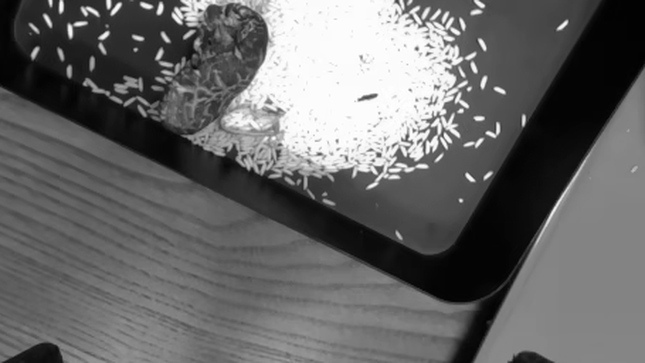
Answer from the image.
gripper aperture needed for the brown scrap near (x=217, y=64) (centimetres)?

2.7 cm.

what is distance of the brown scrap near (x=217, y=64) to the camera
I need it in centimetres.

19.9 cm.

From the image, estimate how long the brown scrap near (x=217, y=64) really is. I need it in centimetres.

6.1 cm.

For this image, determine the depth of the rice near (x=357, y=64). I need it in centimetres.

22.5 cm.

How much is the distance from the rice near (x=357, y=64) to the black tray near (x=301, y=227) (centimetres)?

8.4 cm.

